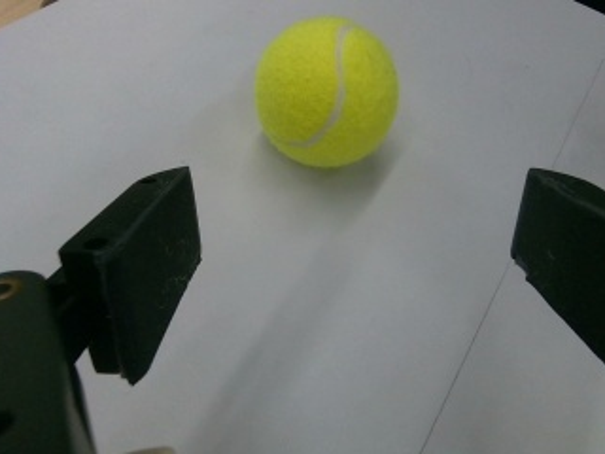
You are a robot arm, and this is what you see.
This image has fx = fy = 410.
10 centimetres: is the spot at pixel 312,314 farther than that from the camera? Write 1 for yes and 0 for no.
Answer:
1
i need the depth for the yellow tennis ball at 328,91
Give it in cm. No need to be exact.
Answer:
roughly 16 centimetres
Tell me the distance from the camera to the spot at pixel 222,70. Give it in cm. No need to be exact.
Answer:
roughly 24 centimetres
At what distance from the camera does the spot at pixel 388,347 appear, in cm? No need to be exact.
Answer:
roughly 17 centimetres
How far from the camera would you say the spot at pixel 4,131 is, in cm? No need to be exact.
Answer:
roughly 21 centimetres
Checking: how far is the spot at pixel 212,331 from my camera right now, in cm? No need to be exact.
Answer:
roughly 17 centimetres
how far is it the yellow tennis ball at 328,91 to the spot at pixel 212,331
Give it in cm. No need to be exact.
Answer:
roughly 11 centimetres
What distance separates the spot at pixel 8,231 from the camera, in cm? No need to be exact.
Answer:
roughly 18 centimetres
